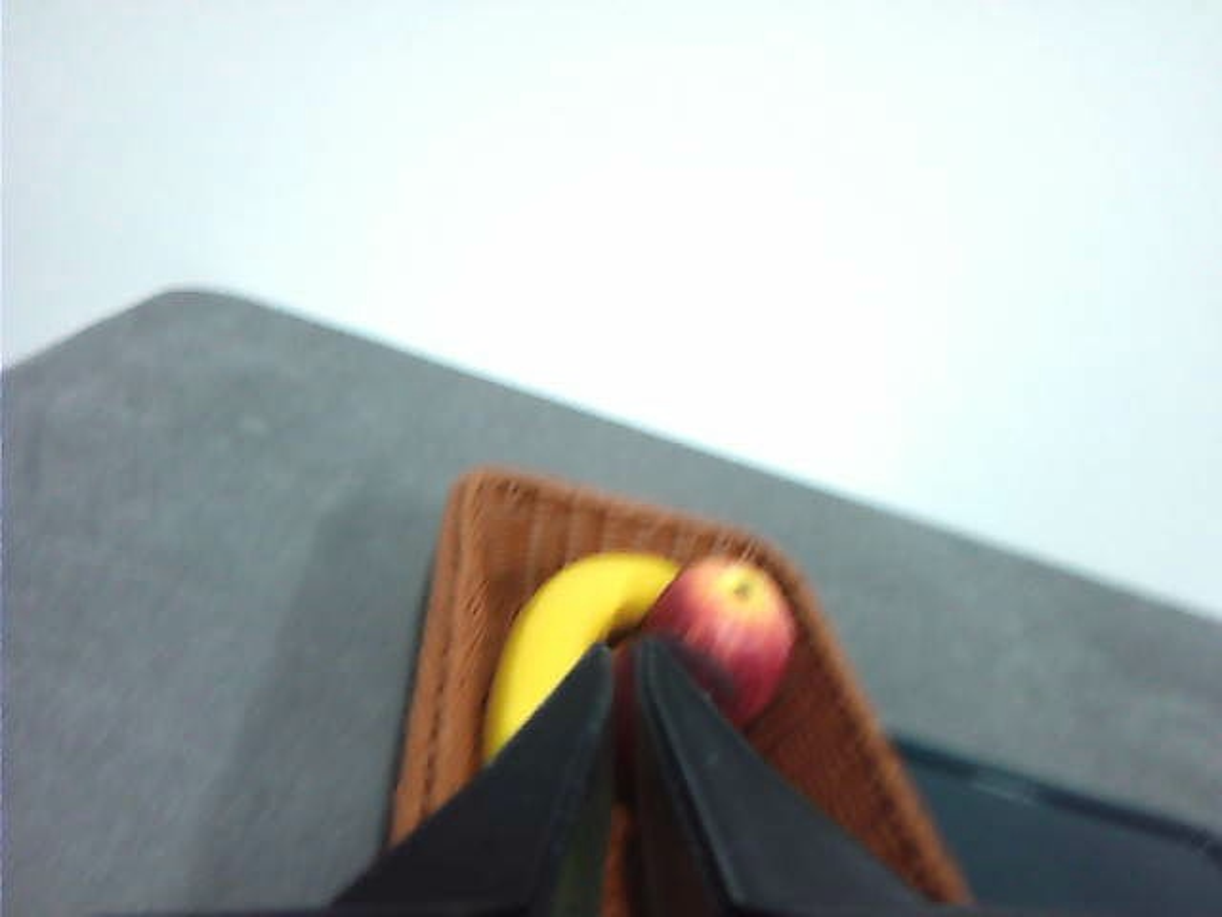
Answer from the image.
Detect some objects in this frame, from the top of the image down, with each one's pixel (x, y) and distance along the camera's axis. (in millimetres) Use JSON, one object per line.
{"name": "brown tray", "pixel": [503, 533], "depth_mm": 479}
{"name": "yellow banana", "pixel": [594, 598], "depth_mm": 427}
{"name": "red apple", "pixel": [728, 621], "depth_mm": 398}
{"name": "black tray", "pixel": [1022, 841], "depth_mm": 435}

